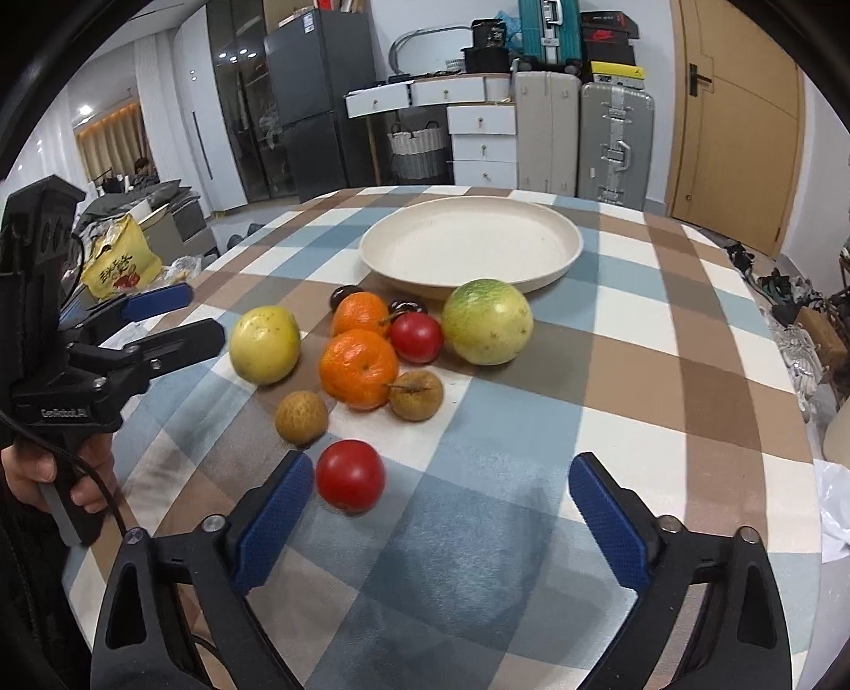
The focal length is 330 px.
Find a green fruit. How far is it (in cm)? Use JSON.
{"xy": [488, 322], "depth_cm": 19.2}
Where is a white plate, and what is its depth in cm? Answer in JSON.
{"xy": [429, 248], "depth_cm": 35.9}
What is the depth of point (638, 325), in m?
0.246
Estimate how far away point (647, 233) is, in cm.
37.3
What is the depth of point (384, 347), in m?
0.200
